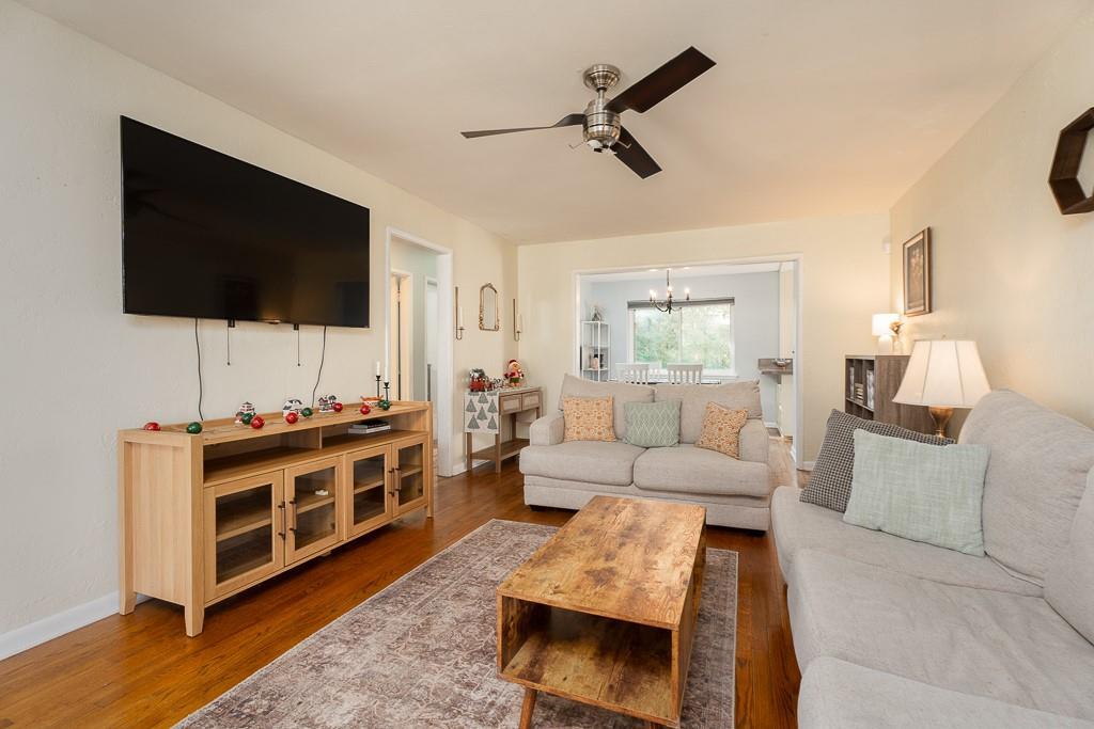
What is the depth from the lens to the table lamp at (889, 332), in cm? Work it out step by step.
Edge pixels: (890, 313), (891, 352)
Actual size parallel to the image plane ≈ 34.0 cm
Apparent size = √((891 - 890)² + (352 - 313)²) = 39 px
Focal length ≈ 490 px
Distance from the camera = focal length × actual size / apparent size = 490 × 34.0 / 39 = 427.2 cm
